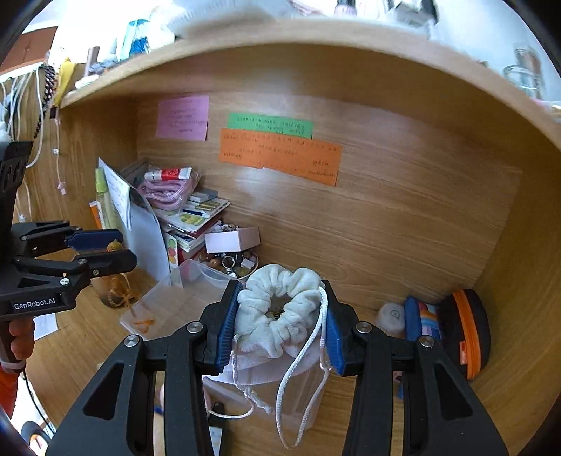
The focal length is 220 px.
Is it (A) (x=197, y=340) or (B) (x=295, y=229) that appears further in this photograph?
(B) (x=295, y=229)

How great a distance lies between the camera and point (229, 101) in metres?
0.308

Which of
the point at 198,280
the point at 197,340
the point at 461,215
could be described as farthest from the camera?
the point at 198,280

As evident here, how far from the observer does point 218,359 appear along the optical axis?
0.065 m

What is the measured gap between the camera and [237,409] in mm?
203

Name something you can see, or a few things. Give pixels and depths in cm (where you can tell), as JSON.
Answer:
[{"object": "small bowl", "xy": [233, 265], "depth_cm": 36.1}, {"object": "white drawstring pouch", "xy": [277, 316]}]

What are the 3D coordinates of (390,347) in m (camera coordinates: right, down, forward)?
(0.040, 0.041, 0.062)

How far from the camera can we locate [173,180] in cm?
34.5

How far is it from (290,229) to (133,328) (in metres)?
0.292

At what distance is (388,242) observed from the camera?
1.049 ft

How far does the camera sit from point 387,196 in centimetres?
29.1

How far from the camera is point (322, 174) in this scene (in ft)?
1.034

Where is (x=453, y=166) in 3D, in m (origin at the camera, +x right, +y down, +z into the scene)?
(0.256, -0.097, 0.225)

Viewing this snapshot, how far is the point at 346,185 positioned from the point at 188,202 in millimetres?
261

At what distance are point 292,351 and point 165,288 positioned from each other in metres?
0.266

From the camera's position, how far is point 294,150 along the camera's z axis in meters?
0.313

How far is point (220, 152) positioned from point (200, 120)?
0.253 ft

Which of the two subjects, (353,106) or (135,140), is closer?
(353,106)
